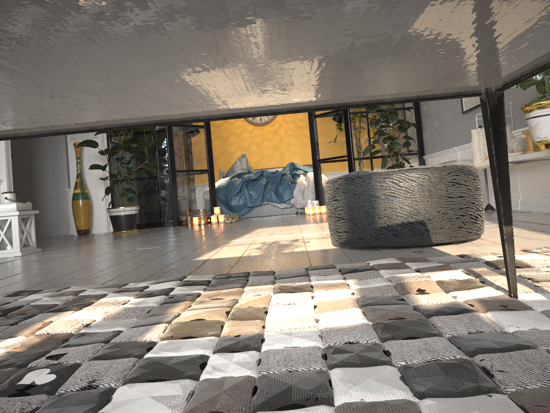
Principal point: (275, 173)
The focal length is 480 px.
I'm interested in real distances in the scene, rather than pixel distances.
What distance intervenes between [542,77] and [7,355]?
106 inches

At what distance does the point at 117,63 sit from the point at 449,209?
1686mm

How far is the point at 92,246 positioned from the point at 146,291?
2521 mm

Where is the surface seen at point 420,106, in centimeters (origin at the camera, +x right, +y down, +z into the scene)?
(182, -84, 595)

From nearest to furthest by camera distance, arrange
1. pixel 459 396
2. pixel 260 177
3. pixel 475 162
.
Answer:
pixel 459 396, pixel 475 162, pixel 260 177

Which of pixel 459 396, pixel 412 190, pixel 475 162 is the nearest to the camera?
pixel 459 396

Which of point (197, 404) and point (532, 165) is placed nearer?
point (197, 404)

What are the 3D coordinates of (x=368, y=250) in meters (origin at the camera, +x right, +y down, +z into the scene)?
(0.41, 0.33, 2.07)

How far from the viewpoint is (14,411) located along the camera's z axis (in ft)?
2.12

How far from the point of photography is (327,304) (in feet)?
3.50

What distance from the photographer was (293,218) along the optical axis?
17.4ft

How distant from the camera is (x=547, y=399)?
532 millimetres

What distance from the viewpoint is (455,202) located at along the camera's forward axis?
78.3 inches

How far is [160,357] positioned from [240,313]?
0.93 feet

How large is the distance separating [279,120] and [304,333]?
312 inches

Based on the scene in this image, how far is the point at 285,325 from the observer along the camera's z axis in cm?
94

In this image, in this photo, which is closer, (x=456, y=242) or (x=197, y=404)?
(x=197, y=404)

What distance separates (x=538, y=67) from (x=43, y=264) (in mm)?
2628

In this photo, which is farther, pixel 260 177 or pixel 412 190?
pixel 260 177

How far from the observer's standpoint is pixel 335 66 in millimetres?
702

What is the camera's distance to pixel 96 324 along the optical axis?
3.53ft

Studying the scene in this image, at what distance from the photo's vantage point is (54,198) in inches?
248

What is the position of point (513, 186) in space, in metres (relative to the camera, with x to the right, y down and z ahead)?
(1.84, 0.10, 3.65)
